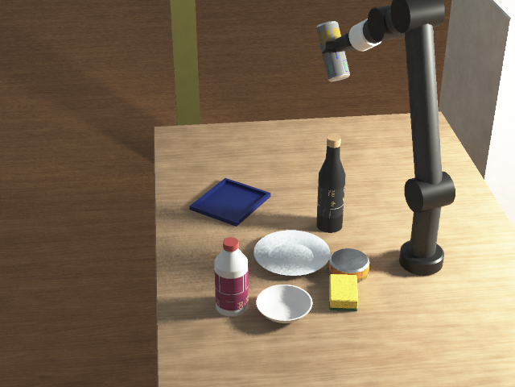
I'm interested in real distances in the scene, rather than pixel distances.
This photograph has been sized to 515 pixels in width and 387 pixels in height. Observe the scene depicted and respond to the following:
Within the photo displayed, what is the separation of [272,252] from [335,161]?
244mm

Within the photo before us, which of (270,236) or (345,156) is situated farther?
(345,156)

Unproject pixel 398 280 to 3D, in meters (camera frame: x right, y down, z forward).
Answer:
(0.299, 0.183, 1.822)

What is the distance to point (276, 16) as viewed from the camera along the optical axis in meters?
5.189

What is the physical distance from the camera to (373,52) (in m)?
4.723

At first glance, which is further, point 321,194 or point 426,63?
point 321,194

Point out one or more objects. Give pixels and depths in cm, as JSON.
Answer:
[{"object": "plate", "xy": [291, 252], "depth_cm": 189.9}, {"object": "sponge", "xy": [343, 293], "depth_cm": 174.2}]

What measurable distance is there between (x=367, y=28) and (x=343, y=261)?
19.83 inches

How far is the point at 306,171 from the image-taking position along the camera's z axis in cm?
220.1

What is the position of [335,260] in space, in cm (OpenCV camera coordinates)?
(16.4, 14.1, 182.4)

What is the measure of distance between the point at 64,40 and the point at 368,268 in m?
3.482

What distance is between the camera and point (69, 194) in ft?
11.506

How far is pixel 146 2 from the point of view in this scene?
17.733 ft

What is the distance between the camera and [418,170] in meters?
1.743

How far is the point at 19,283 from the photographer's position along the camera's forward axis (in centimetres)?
301.9

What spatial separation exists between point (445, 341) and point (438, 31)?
3599 mm

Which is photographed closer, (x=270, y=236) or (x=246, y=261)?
(x=246, y=261)

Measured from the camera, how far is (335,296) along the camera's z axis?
1.734 metres
